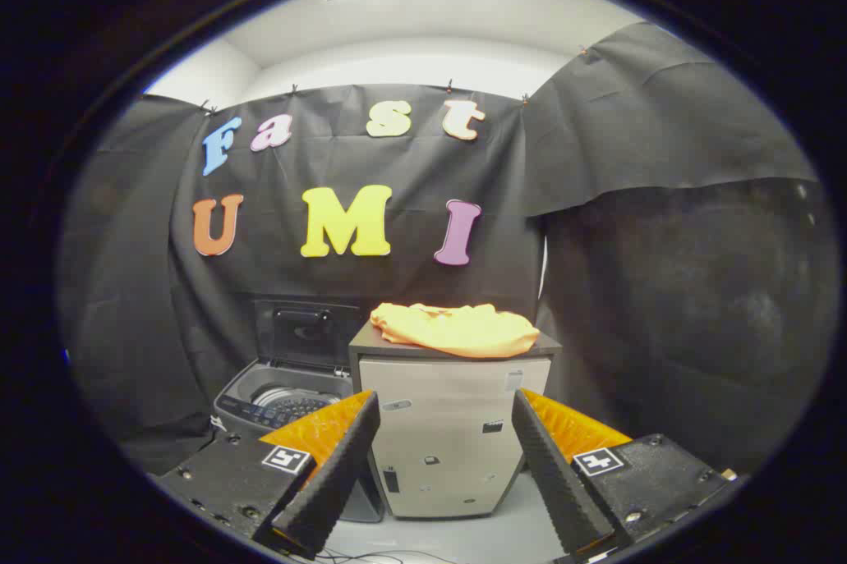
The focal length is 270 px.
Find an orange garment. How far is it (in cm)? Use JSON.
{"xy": [455, 327], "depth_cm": 49.4}
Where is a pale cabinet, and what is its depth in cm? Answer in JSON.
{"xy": [449, 435], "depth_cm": 46.2}
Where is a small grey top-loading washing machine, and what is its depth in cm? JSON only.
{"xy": [281, 402], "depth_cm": 58.6}
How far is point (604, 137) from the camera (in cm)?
52.0
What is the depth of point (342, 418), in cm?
10.9
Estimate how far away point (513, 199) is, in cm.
99.9
